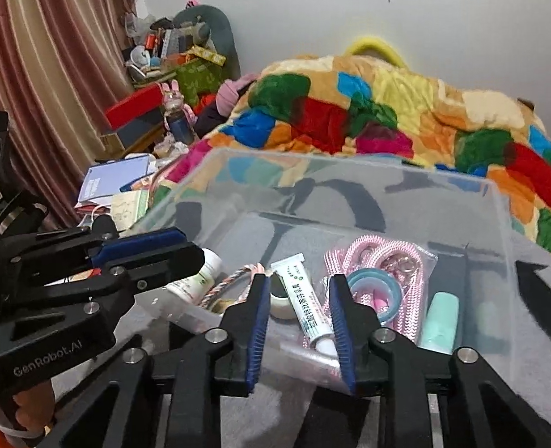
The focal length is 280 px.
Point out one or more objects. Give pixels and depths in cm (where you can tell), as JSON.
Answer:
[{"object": "white ointment tube", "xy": [303, 299], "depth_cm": 16.3}, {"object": "white bottle", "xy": [195, 277]}, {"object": "mint bottle", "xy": [438, 317], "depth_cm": 15.7}, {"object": "clear plastic bin", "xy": [502, 205]}, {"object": "blue tape roll", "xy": [368, 290], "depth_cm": 16.0}]

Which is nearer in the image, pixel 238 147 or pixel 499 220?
pixel 499 220

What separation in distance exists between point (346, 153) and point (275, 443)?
1.927ft

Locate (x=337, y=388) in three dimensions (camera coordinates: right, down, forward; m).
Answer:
(0.036, 0.100, 0.143)

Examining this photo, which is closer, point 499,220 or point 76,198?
point 499,220

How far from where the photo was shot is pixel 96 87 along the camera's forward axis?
51.77 inches

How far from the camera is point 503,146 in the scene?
1.356 ft

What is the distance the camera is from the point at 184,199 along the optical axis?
0.23 meters

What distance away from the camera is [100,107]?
1.39 metres

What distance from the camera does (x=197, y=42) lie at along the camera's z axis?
1414mm

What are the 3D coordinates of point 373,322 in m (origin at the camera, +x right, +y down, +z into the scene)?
(0.032, 0.034, 0.085)

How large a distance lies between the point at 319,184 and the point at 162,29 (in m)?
1.94

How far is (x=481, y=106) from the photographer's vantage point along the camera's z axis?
0.50m

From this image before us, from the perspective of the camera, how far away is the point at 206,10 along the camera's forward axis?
1333mm

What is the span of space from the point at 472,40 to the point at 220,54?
146.7 cm

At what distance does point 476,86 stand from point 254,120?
134.8 cm

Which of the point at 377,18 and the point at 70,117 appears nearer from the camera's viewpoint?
the point at 377,18

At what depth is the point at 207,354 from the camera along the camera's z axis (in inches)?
2.80
